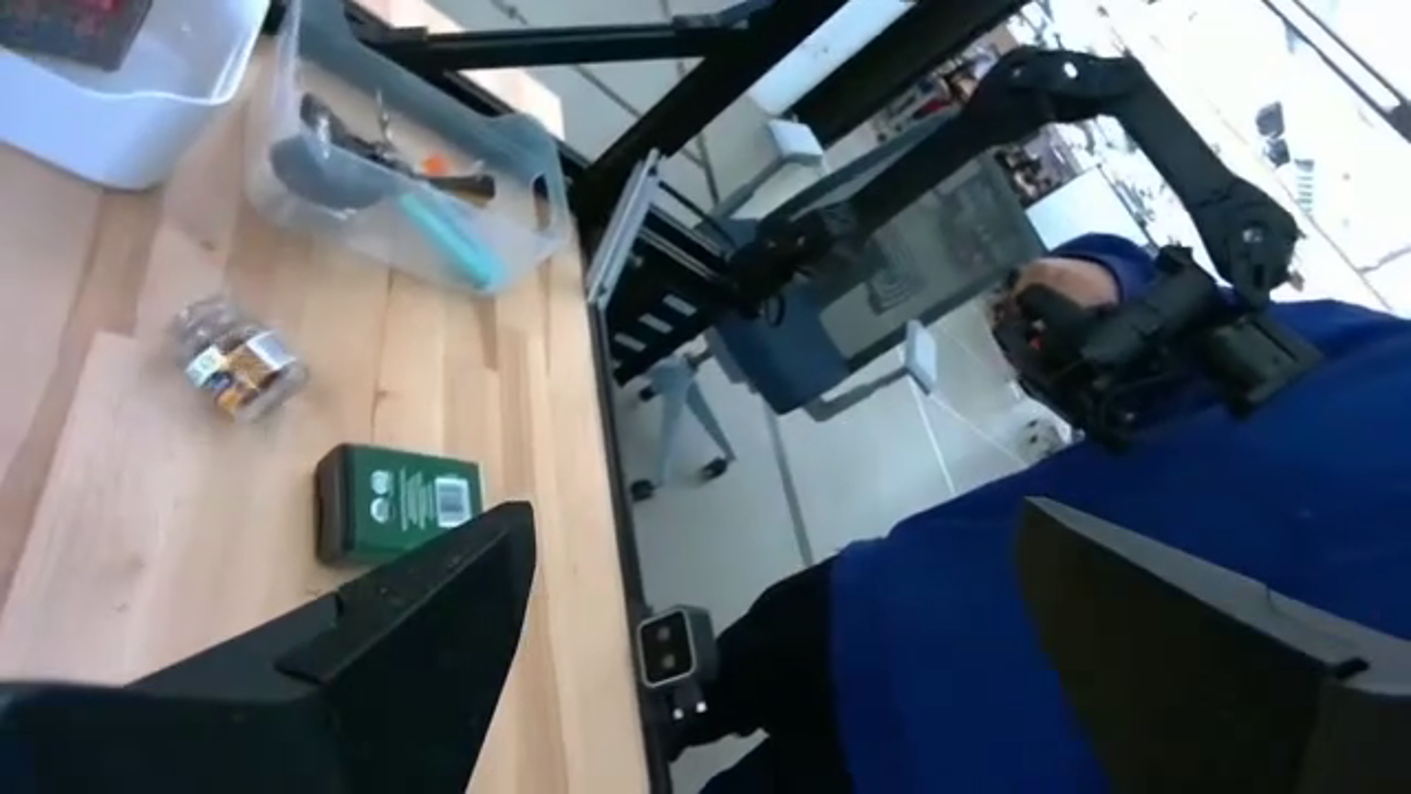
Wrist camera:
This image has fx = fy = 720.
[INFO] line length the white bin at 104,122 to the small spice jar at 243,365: 12.3 cm.
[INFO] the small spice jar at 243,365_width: 4.4 cm.
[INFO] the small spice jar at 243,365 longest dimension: 6.7 cm.
